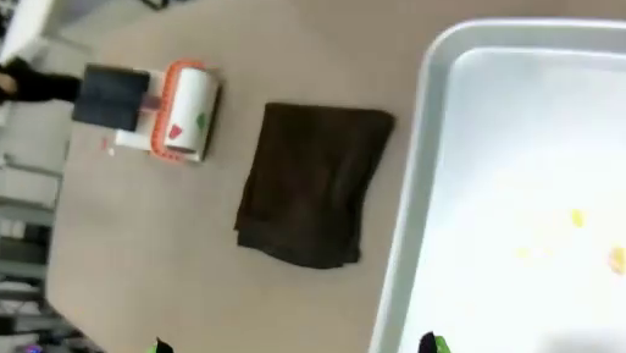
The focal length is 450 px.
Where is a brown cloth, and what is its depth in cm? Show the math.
Position in the image: (319, 154)
Edges: (291, 263), (331, 108)
Apparent size = √((331 - 291)² + (263 - 108)²) = 160 px
Physical size ≈ 16.3 cm
Depth = focal length × physical size / apparent size = 450 × 16.3 / 160 = 45.8 cm
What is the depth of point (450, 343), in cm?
33.7
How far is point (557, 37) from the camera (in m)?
0.298
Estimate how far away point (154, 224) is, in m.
0.630
